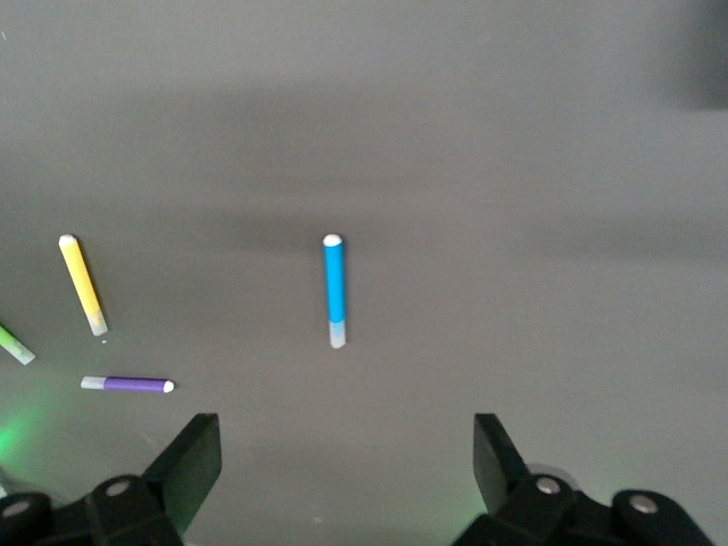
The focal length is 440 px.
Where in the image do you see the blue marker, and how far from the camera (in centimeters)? (334, 290), 42.5 centimetres
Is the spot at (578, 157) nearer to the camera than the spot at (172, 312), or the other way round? Depth-wise, of the spot at (172, 312) and the spot at (578, 157), the nearer is the spot at (578, 157).
